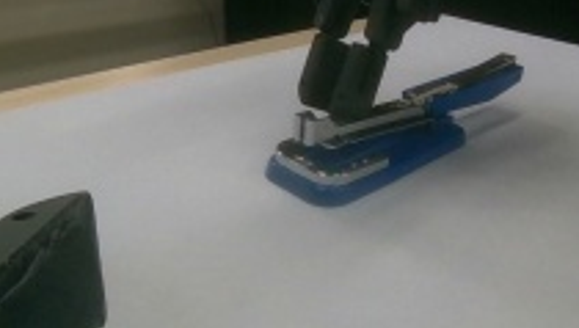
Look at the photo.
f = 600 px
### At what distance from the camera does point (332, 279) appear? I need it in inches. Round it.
10 in from the camera.

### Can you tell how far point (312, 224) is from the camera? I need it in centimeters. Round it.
Maybe 30 cm.

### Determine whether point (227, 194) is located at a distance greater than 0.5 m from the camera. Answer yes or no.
No

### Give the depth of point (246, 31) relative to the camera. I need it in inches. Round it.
Somewhere near 68 in.

